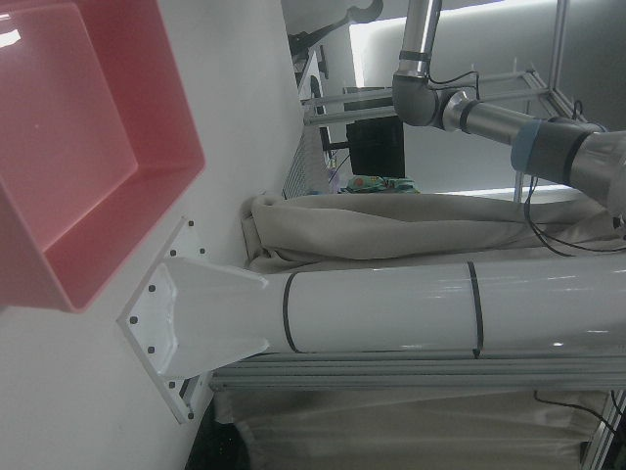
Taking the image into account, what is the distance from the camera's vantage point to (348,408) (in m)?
1.37

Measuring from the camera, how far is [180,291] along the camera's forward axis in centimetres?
69.7

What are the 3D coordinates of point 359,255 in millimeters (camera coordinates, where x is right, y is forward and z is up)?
(99, 1007, -49)

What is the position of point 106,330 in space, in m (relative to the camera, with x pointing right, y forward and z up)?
(-0.259, 0.560, -0.121)

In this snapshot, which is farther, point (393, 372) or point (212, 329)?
point (393, 372)

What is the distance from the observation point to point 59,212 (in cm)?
49.8

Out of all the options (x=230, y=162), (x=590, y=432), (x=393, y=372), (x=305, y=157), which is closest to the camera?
(x=393, y=372)

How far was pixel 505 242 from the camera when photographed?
3.350 ft

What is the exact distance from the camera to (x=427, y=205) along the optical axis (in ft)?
3.47

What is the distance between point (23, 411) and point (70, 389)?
0.07m

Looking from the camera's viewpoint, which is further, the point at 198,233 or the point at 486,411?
the point at 486,411

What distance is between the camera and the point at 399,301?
61.9 cm

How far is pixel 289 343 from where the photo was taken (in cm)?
65.5

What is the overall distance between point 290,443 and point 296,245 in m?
0.86

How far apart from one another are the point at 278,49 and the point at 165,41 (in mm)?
1016

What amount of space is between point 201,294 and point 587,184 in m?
0.75

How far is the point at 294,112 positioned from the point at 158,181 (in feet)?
3.71

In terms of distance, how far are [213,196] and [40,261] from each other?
1.846 feet

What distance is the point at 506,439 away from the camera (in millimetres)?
1397

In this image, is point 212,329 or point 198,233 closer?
point 212,329

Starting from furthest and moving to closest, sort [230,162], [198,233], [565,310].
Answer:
[230,162]
[198,233]
[565,310]

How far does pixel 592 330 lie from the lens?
0.57 metres

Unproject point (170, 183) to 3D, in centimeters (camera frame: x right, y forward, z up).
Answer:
(-18.9, 58.9, 6.4)
